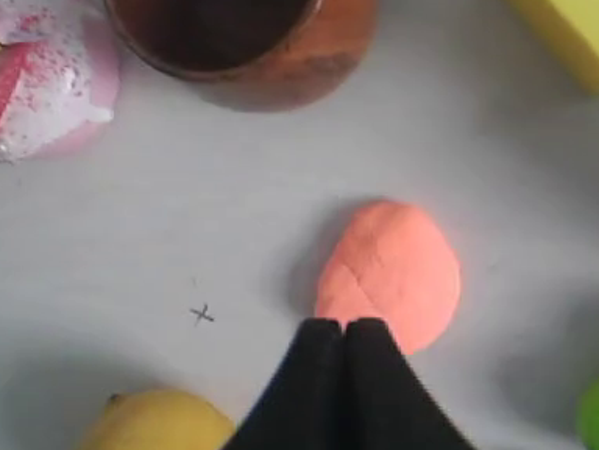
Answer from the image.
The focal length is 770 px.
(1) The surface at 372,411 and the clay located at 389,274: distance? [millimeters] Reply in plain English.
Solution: As the crow flies, the surface at 372,411 to the clay located at 389,274 is 174 mm.
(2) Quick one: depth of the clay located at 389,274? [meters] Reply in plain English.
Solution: Relative to the camera, the clay located at 389,274 sits at a depth of 0.262 m.
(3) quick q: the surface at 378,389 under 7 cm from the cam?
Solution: nope
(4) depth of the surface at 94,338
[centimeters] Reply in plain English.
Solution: In this image, the depth of the surface at 94,338 is roughly 30.9 cm.
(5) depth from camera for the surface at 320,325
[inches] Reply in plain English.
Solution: From the viewpoint of this photo, the surface at 320,325 is 4.5 in away.
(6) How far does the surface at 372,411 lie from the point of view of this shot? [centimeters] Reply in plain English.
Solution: Measured from the camera, the surface at 372,411 is 9.0 cm away.
